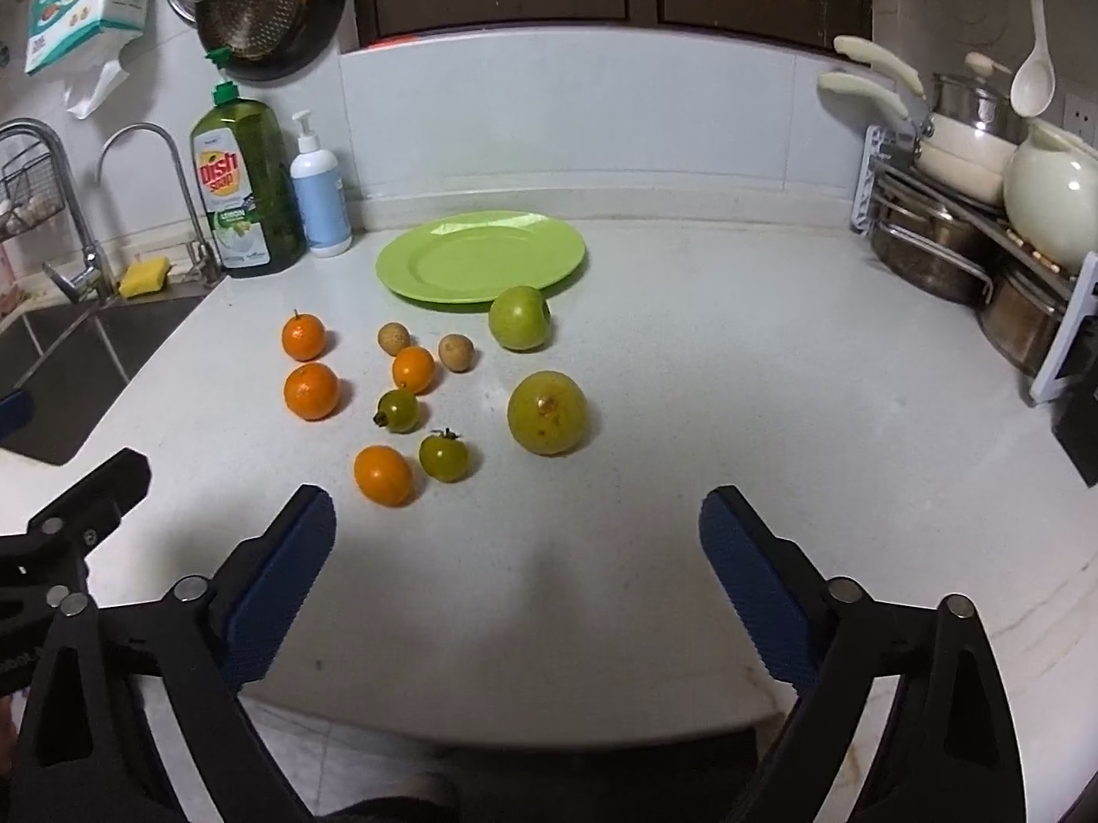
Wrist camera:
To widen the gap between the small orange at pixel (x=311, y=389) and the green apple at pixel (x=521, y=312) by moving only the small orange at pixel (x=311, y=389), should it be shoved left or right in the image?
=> Left.
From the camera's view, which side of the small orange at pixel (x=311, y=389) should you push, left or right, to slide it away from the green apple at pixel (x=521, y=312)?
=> Right.
